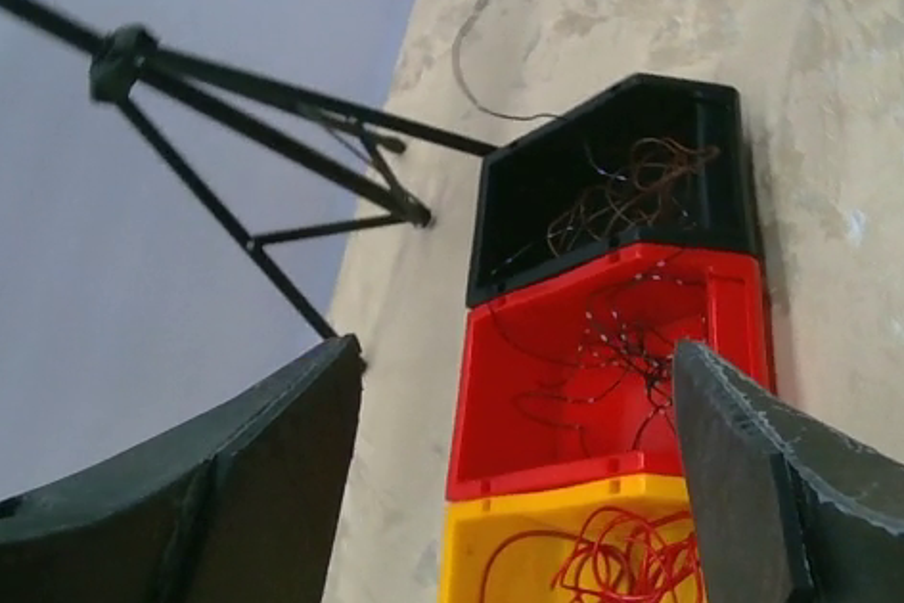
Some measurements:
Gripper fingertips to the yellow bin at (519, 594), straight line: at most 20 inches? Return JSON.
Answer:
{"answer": true}
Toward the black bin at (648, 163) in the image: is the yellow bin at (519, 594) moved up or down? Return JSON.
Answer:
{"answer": "up"}
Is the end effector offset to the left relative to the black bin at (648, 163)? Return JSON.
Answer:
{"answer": true}
